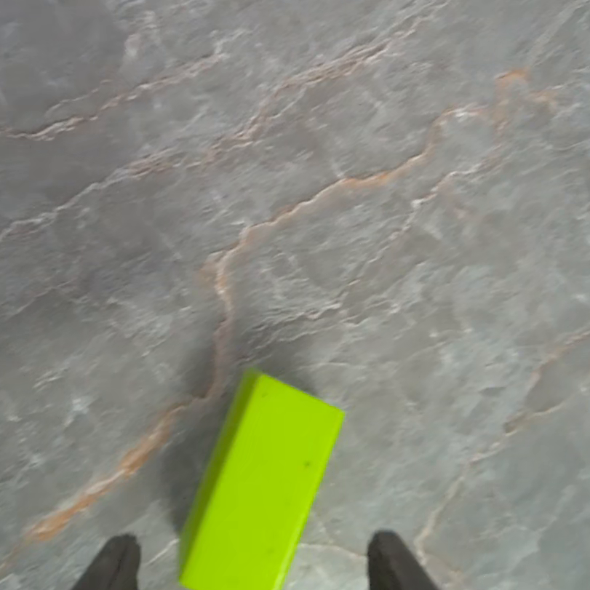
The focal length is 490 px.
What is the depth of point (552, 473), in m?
0.19
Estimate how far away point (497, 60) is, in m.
0.20
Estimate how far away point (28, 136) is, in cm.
17.2
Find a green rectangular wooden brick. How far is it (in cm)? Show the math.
Pixel: (241, 535)
Endpoints: (205, 473), (309, 513)
Apparent size = √((309 - 205)² + (513 - 473)²) = 111 px
Actual size ≈ 3.3 cm
Depth = focal length · actual size / apparent size = 490 · 3.3 / 111 = 14.6 cm
